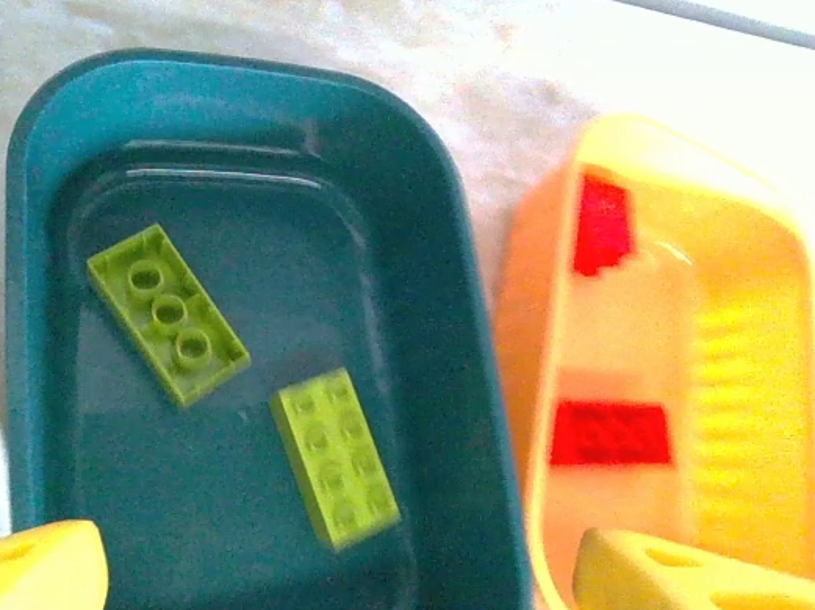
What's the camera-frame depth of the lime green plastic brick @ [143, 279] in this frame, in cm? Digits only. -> 23.6
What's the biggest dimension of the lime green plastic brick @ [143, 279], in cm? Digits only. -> 6.5
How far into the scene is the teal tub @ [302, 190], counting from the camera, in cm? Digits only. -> 28.8
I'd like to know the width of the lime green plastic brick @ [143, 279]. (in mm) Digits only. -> 33
